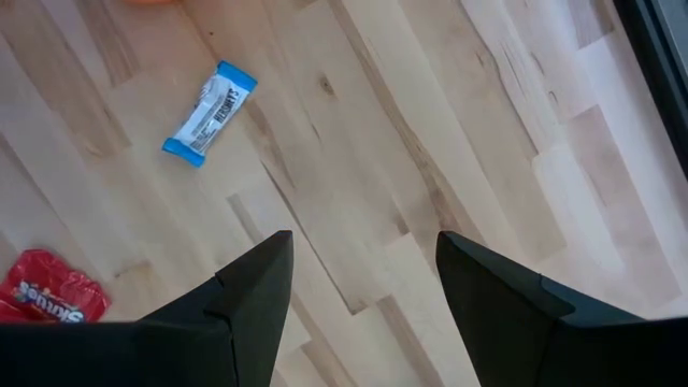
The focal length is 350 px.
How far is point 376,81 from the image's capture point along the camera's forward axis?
0.31 metres

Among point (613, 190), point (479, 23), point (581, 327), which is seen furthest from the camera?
point (613, 190)

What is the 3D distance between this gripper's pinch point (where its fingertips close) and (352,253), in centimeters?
22.1

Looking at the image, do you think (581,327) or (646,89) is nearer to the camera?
(581,327)

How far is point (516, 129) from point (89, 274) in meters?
0.41

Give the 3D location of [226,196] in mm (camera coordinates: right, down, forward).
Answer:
(-103, 4, 311)

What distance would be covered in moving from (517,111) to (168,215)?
1.097 feet

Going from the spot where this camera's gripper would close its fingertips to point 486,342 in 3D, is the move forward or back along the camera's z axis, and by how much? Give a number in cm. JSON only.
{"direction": "back", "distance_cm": 2.9}

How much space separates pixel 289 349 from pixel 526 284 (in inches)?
11.96

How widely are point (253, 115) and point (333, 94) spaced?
7.4cm

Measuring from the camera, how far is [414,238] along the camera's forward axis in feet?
1.08

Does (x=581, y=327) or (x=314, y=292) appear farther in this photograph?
(x=314, y=292)

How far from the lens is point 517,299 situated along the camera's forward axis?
0.219 ft

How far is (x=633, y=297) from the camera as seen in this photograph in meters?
0.35

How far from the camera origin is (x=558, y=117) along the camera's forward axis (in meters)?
0.33

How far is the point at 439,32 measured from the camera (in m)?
0.31

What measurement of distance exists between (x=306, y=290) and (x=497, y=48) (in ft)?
0.94

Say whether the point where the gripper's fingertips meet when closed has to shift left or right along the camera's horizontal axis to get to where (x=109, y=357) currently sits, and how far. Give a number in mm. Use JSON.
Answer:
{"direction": "left", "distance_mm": 34}

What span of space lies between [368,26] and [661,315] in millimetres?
417

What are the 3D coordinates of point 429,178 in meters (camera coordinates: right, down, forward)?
(0.081, -0.012, 0.326)

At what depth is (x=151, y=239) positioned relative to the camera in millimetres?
309

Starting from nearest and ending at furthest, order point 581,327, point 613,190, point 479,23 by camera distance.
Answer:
point 581,327 → point 479,23 → point 613,190

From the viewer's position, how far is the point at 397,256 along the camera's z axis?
13.01 inches

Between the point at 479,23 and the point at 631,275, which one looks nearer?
the point at 479,23

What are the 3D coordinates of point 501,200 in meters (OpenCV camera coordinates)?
(0.153, 0.009, 0.334)

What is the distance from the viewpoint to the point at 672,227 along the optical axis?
350mm

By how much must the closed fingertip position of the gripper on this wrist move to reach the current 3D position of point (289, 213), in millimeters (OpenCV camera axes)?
(-58, 1, 209)
